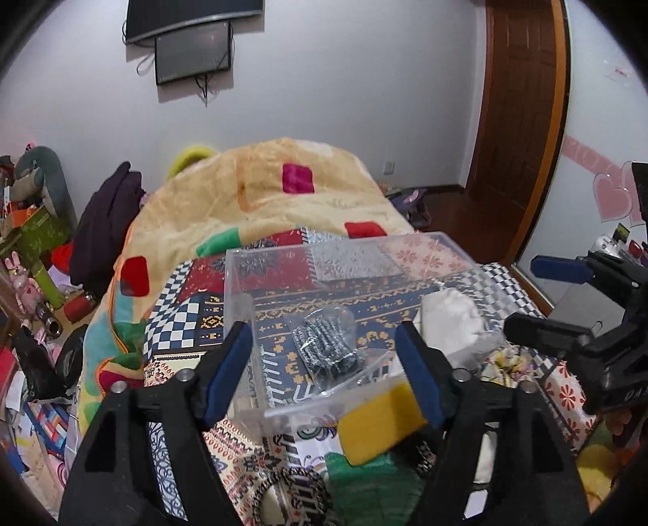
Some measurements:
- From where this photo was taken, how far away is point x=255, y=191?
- 57.5 cm
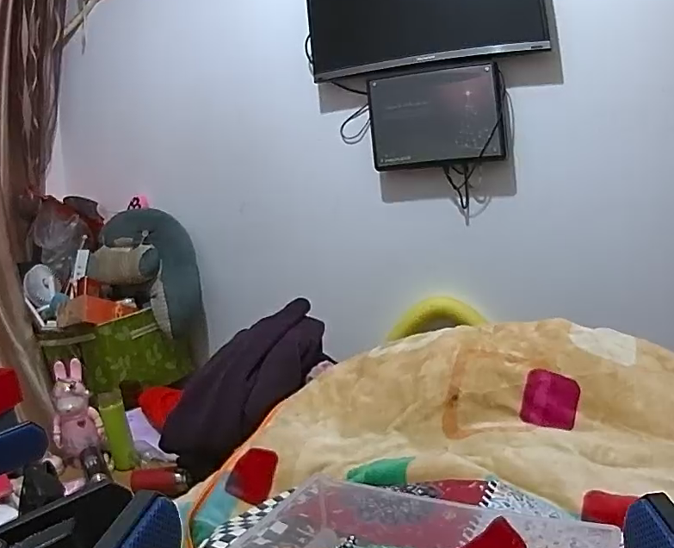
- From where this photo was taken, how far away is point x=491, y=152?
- 143.5 cm
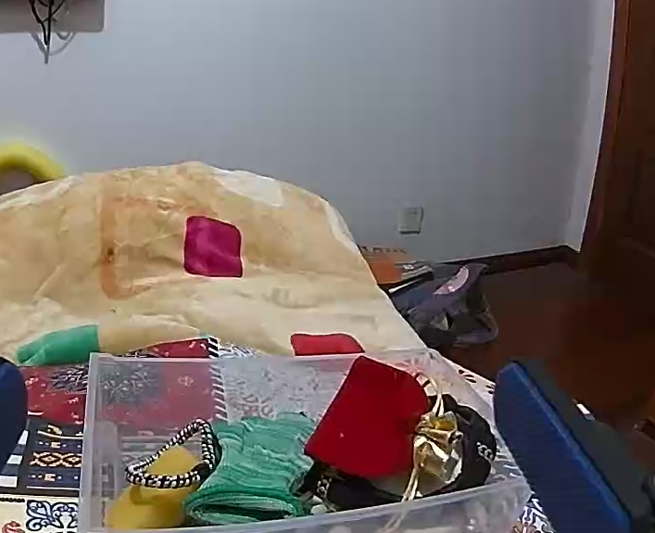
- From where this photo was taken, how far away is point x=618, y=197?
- 210.0 cm
